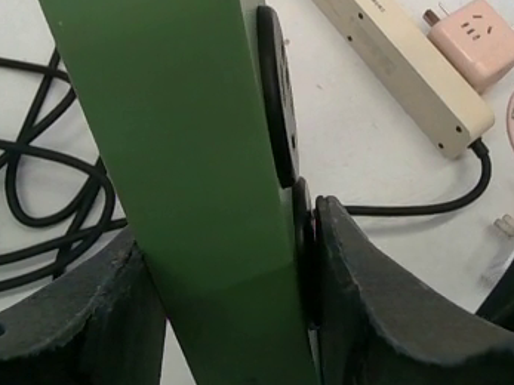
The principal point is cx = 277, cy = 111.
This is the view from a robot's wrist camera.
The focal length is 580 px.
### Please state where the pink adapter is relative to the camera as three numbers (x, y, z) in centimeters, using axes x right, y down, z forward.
(15.0, -5.3, 43.0)

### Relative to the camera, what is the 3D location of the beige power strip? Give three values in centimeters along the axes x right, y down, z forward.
(7.7, -6.5, 43.7)

